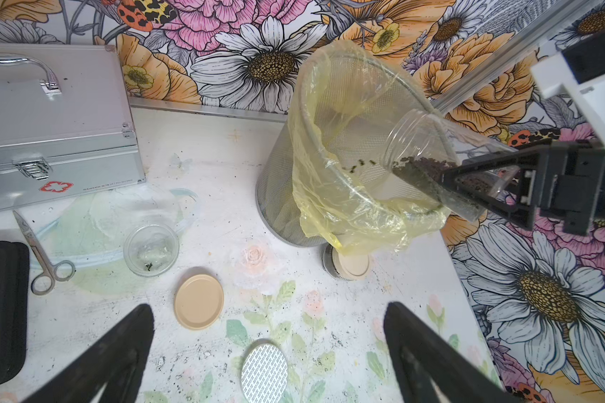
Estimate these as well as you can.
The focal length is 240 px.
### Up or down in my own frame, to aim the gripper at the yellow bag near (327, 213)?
Down

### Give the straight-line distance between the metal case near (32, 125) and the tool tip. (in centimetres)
37.5 cm

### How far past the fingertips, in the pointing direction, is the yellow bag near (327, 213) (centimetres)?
18.5 cm

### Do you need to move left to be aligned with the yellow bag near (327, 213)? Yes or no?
No

